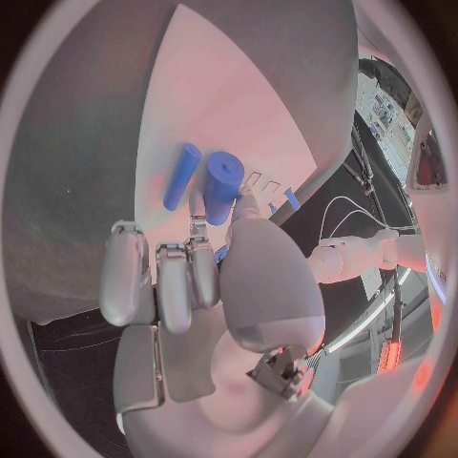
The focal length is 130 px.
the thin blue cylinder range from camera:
9 centimetres
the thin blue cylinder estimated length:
5 centimetres
